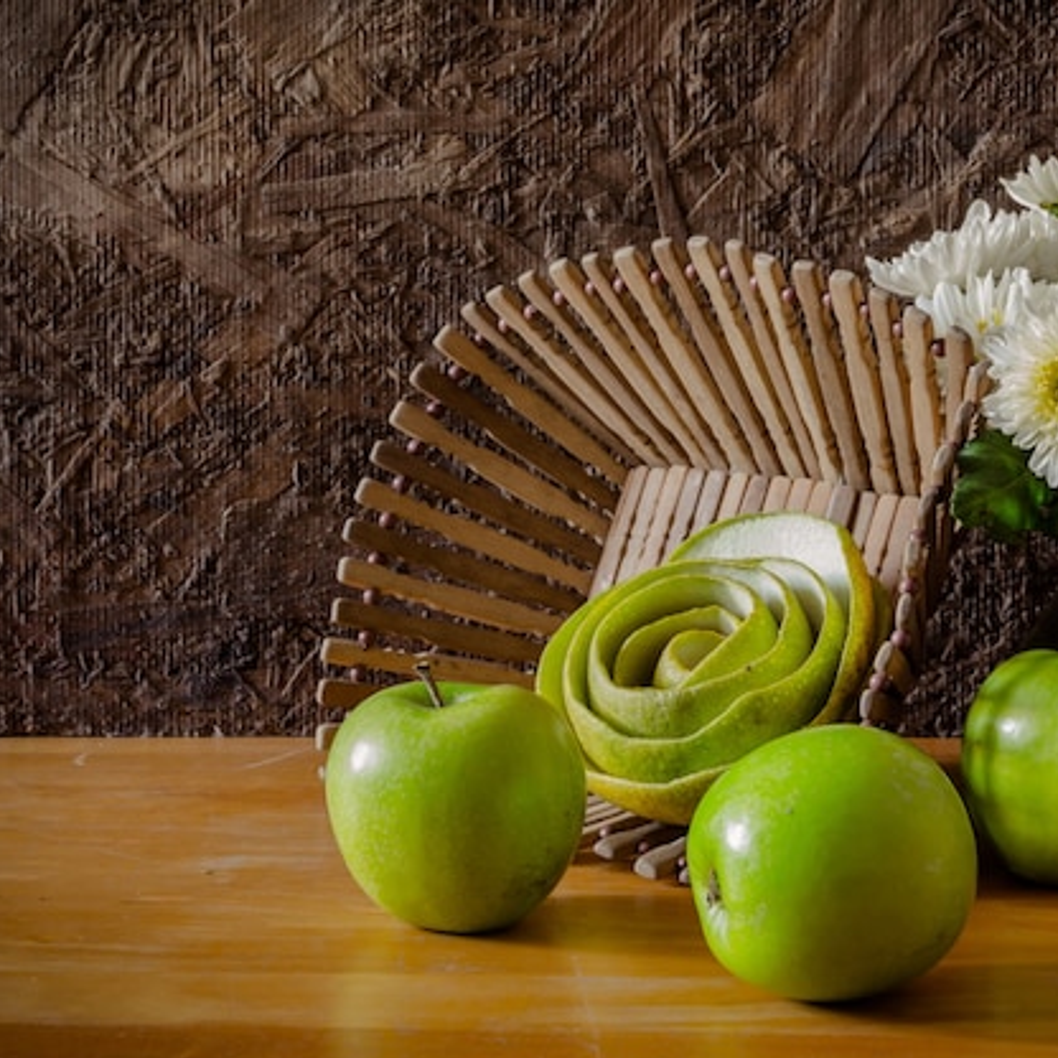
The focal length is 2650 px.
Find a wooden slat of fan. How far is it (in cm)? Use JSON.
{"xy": [459, 565], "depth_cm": 92.3}
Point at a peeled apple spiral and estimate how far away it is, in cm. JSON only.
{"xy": [713, 657], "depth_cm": 80.3}
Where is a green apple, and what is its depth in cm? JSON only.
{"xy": [832, 863], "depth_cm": 67.8}
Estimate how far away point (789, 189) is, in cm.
97.8
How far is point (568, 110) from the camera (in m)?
0.98
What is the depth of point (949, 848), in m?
0.69
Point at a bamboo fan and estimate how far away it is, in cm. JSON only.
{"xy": [644, 456], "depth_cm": 93.8}
